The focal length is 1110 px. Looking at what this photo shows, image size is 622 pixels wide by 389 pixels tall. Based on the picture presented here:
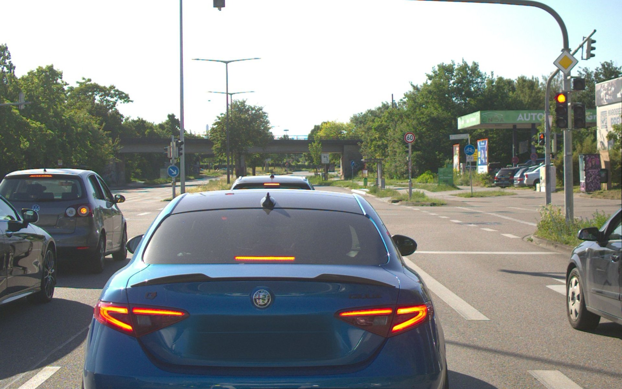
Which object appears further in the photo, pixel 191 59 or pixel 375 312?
pixel 191 59

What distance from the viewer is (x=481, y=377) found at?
8.40 m

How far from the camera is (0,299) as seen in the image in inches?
407

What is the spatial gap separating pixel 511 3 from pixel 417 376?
21.0 meters

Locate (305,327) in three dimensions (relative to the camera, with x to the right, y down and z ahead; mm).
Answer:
(-14, 612, 5006)

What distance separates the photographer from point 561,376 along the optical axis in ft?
28.0

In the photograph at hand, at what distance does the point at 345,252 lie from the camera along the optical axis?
5.57 meters

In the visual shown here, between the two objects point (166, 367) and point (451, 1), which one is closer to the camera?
point (166, 367)

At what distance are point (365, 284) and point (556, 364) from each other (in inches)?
170

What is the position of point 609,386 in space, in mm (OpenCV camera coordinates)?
(2203, 1431, 8146)

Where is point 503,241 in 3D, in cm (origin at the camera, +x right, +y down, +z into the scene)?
(436, 115, 2486)

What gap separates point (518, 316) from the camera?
12.1 metres

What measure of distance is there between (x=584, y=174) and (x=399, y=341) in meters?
59.7

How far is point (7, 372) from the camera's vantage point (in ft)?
27.7

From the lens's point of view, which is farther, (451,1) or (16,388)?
(451,1)

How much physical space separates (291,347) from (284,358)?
8 centimetres

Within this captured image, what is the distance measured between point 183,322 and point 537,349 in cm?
552

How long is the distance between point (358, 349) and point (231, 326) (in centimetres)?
59

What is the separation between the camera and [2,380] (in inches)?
320

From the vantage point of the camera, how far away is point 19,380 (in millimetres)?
8206

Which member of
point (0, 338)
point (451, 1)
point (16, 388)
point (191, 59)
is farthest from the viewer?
point (191, 59)

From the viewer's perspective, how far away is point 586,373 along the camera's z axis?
8.63 meters

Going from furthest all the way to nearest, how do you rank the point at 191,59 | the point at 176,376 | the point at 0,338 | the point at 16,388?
the point at 191,59 > the point at 0,338 > the point at 16,388 > the point at 176,376
